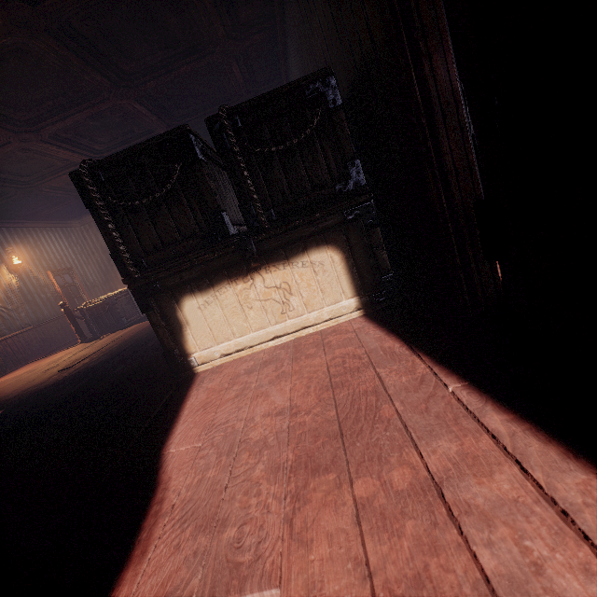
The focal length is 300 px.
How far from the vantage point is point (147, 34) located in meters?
4.09

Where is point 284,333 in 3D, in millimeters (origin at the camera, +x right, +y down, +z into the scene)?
(-113, 292, 2490)

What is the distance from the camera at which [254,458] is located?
4.22ft

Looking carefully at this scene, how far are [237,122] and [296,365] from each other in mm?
1780

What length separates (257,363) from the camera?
7.47 ft

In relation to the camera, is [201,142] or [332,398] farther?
[201,142]

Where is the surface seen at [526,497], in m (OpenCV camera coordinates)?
(0.59, 0.52, 0.77)

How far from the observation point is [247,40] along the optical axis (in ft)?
16.3

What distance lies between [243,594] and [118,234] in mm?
2316

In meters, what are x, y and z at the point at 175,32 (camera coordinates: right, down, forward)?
(-1.74, -3.77, 4.22)

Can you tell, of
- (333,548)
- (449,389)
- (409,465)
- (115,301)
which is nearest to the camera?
(333,548)

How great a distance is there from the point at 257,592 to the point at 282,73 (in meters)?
7.47

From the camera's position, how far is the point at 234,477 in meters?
1.22

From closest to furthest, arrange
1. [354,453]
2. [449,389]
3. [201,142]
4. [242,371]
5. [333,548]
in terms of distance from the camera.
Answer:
[333,548]
[354,453]
[449,389]
[242,371]
[201,142]

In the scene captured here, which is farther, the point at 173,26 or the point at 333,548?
the point at 173,26

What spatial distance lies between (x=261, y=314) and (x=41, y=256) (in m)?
10.7

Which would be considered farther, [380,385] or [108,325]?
[108,325]

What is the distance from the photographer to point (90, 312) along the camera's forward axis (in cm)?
787

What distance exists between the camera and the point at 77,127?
5566 mm

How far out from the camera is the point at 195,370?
2561mm

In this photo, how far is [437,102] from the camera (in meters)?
1.52

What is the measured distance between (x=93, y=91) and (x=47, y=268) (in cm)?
716

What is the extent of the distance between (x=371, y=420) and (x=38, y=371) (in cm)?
721
